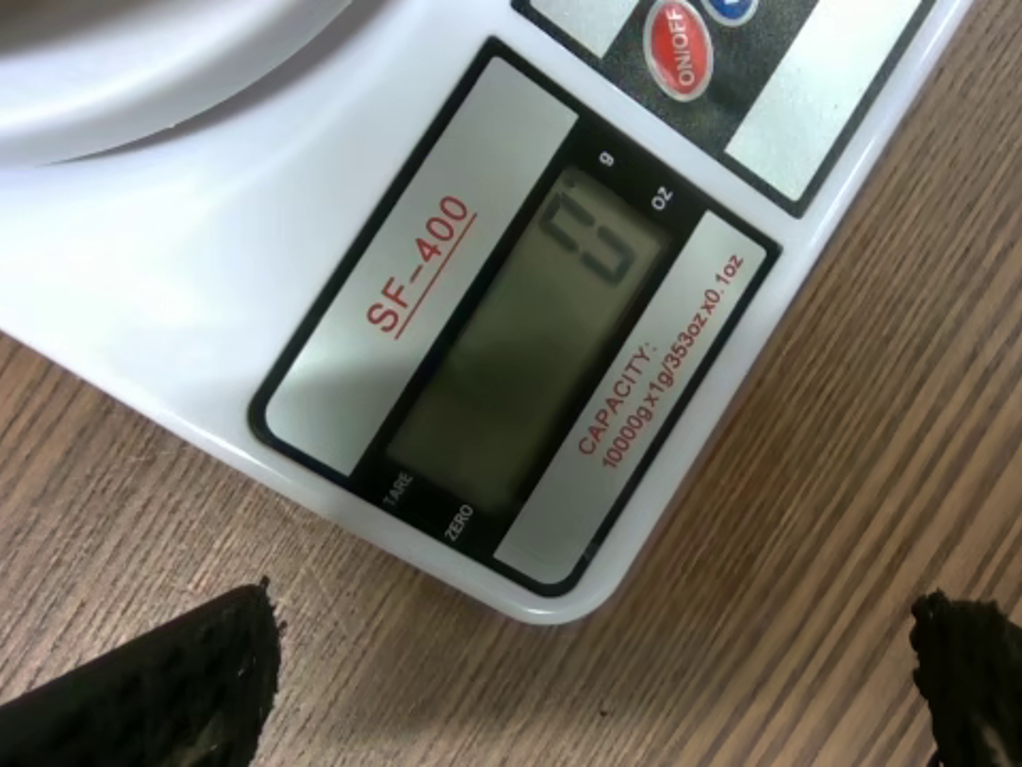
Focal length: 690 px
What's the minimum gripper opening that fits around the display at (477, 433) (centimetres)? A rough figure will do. About 2 centimetres, judging by the image.
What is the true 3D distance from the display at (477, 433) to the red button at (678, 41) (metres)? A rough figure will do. I'd say 0.07 metres.
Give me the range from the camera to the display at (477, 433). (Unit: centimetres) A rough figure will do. It's about 11 centimetres away.
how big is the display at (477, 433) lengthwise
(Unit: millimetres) About 52 millimetres, I think.
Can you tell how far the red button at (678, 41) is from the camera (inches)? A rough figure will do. Estimated at 4 inches.
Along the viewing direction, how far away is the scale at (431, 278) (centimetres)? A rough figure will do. The scale at (431, 278) sits about 10 centimetres away.
